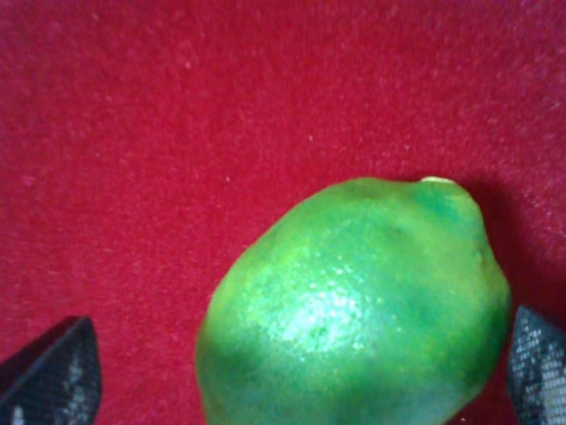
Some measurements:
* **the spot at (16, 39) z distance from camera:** 166 millimeters
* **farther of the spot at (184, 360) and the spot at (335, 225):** The spot at (184, 360)
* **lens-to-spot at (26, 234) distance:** 176 millimeters
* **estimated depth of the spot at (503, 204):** 163 millimeters
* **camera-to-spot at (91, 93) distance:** 167 millimeters
